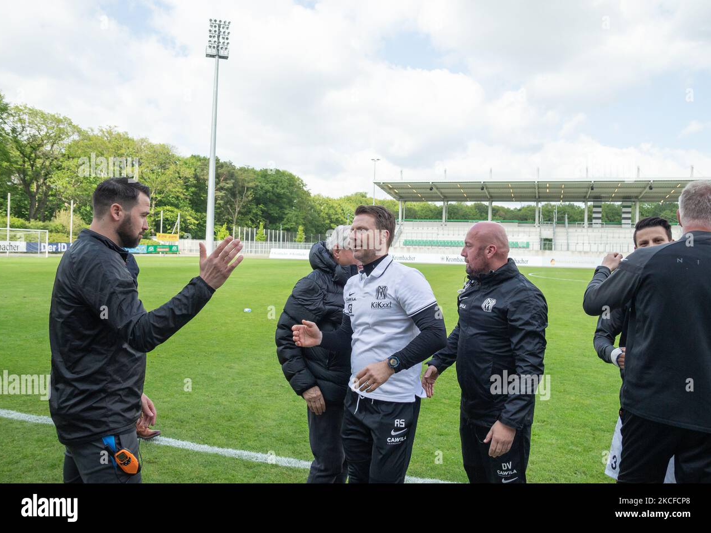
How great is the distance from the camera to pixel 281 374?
7.44 meters

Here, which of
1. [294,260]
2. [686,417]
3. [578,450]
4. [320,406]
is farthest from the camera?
[294,260]

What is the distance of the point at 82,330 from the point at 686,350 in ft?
10.5

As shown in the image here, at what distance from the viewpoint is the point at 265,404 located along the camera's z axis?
6.13m

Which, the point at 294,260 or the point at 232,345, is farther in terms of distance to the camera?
the point at 294,260

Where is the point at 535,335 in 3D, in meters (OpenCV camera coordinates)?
(1.13, 0.43, 2.92)

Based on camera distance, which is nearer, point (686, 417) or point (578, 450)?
point (686, 417)

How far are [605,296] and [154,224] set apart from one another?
7932 centimetres

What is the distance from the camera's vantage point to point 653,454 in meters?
2.54

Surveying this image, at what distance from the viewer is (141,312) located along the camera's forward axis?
2.47m

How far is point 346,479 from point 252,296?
13.3 meters

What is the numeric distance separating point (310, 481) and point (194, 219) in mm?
78559

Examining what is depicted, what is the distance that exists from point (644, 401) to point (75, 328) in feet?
10.2

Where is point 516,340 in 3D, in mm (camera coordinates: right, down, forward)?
(1025, 470, 2960)

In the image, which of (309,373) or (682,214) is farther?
(309,373)

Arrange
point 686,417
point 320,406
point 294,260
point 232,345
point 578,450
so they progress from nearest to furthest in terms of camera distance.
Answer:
point 686,417 < point 320,406 < point 578,450 < point 232,345 < point 294,260

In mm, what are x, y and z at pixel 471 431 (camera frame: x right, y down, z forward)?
(813, 1158, 3259)

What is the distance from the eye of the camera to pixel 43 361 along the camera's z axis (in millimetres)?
7729

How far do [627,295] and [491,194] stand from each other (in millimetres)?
64139

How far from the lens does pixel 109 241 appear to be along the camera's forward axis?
8.59 feet

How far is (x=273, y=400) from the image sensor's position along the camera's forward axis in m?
6.30

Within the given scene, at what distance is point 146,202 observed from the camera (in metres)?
2.86

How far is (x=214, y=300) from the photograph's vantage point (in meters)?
15.4
